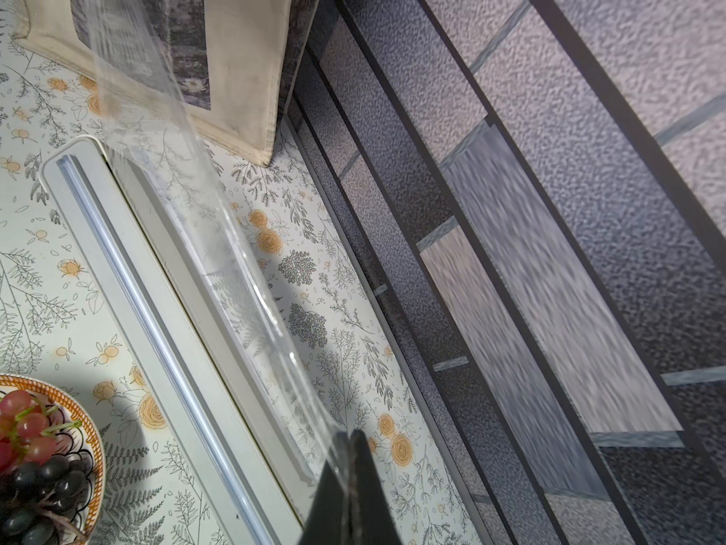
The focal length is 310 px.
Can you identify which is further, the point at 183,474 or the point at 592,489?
the point at 592,489

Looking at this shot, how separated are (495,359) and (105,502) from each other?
47.1 cm

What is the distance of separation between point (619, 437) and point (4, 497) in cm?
58.6

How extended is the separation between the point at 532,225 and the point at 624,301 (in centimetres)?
11.2

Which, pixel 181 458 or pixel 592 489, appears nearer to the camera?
pixel 181 458

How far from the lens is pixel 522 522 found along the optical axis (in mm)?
467

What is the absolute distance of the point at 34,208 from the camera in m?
0.334

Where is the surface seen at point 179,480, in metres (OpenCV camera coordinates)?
(-0.198, 0.207, 0.313)

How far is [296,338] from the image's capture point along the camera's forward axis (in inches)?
17.44

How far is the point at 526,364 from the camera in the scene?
16.09 inches

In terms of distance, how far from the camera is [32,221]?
0.329 m

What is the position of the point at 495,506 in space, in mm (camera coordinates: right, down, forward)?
(207, 345, 494)

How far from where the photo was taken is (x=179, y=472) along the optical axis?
0.315 m

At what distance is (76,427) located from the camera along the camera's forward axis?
26.7 centimetres

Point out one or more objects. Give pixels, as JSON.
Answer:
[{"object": "plastic wrap", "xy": [207, 225]}]

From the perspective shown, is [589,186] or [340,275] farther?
[340,275]

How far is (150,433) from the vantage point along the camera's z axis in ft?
1.030

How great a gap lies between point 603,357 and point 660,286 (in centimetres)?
9.0
